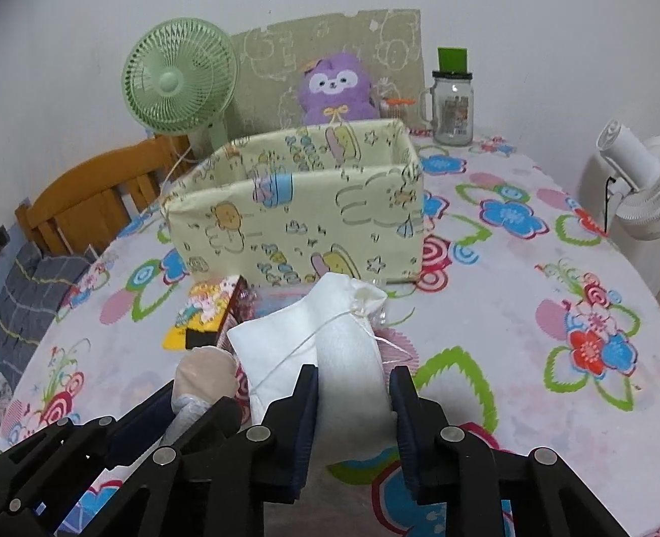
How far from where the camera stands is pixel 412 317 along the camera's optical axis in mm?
213

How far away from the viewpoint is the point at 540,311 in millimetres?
193

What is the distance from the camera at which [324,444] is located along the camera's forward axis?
111 mm

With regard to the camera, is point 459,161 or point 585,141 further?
point 585,141

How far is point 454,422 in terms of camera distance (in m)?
0.15

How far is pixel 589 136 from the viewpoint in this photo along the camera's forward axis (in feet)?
1.73

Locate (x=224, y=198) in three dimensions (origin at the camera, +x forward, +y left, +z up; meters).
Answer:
(0.201, 0.072, 0.049)

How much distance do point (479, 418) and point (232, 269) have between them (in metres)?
0.21

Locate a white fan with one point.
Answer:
[649, 184]

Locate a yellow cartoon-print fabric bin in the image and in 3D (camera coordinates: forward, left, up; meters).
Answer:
[302,209], at (0.204, 0.019, 0.039)

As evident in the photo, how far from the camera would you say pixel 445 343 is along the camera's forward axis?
0.624ft

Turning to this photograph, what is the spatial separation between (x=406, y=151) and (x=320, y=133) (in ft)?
0.43

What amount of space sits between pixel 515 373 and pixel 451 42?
643 mm

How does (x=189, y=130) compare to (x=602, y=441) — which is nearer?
(x=602, y=441)

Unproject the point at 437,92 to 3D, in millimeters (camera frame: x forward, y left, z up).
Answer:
(454, -178, 311)

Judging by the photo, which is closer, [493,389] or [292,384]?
[292,384]

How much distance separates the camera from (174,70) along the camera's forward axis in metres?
0.37

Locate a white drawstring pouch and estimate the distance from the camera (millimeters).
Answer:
[327, 335], 124 millimeters

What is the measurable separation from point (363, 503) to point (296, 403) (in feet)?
0.28

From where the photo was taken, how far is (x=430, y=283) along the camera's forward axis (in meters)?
0.24
